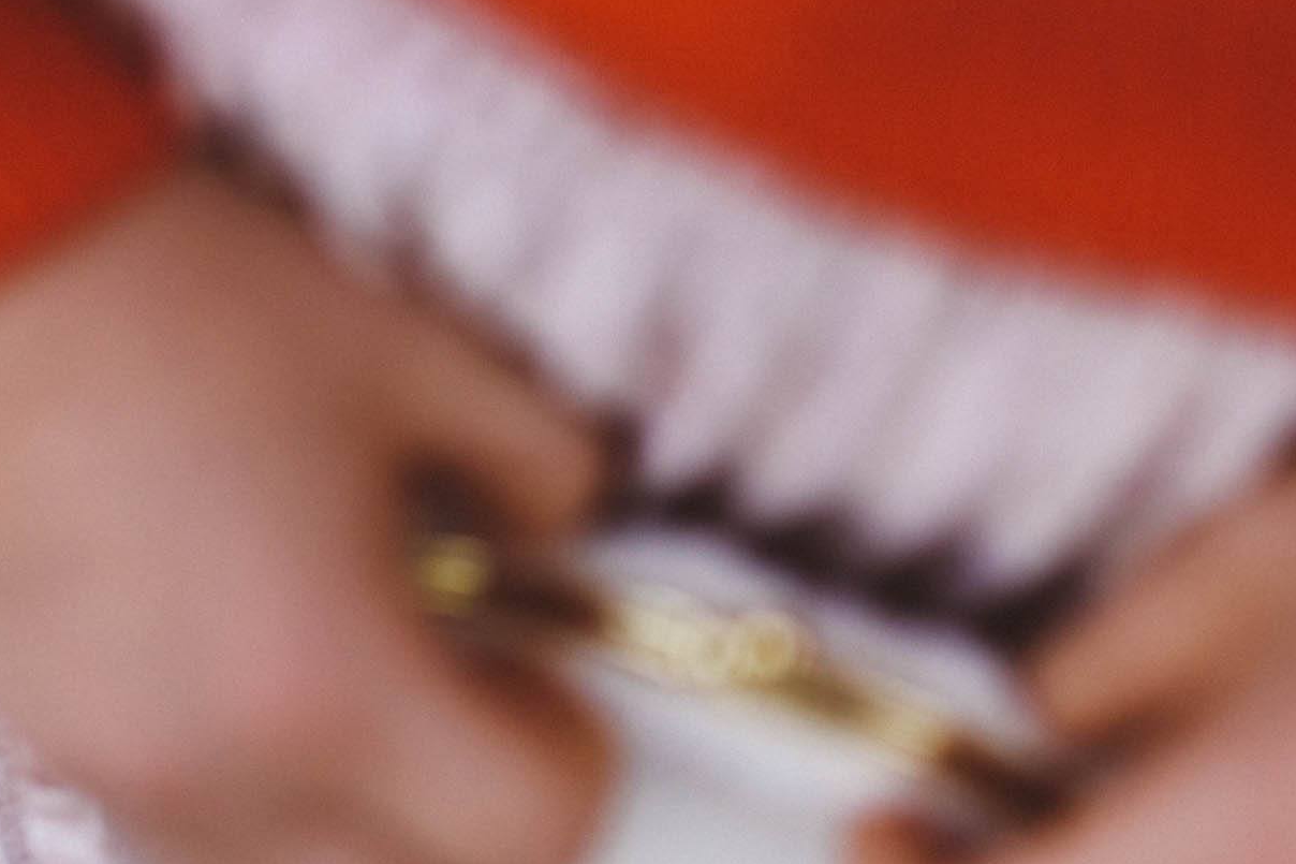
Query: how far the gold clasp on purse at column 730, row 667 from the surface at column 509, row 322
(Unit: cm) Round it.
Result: Approximately 8 cm
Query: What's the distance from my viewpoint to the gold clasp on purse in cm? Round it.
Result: Approximately 46 cm
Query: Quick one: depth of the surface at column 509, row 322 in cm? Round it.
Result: Approximately 49 cm
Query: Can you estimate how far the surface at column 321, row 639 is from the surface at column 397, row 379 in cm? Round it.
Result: Approximately 6 cm
